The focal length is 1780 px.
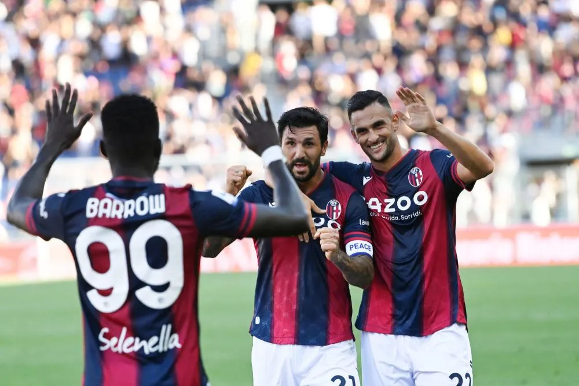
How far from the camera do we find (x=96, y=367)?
750 cm

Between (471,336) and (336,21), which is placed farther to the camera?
(336,21)

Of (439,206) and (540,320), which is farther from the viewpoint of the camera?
(540,320)

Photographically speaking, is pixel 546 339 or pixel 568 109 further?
pixel 568 109

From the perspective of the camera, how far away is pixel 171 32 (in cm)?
5316

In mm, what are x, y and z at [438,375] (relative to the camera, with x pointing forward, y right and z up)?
(10437, 870, -1068)

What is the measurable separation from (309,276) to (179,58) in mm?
42170

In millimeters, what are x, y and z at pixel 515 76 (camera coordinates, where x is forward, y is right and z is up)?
(47781, 6060, 3135)

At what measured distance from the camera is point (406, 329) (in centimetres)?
1066

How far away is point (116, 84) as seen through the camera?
5091 cm

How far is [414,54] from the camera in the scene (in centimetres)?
4922

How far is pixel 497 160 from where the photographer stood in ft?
137

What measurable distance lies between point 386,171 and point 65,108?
363 centimetres

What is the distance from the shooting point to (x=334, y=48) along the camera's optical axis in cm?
5212

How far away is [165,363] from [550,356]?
12.9 m

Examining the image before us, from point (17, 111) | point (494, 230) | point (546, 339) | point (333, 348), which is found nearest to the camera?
point (333, 348)

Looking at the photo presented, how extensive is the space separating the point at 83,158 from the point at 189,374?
36857 mm

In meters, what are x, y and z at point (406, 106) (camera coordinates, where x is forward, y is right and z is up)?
(10.66, 0.70, 0.52)

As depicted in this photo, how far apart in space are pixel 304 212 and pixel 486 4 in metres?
44.5

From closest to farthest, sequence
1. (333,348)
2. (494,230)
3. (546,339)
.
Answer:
(333,348) → (546,339) → (494,230)

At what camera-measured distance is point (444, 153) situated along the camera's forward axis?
11172mm

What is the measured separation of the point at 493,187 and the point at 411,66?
8.96m

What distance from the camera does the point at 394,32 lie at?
2032 inches
